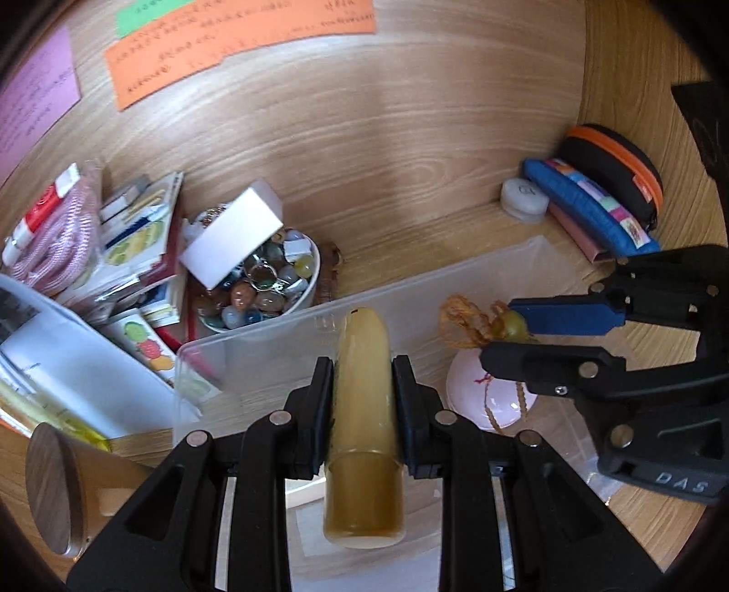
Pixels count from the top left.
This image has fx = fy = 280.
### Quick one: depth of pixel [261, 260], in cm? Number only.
19.5

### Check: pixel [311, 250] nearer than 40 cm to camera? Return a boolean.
true

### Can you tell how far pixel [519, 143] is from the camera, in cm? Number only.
25.7

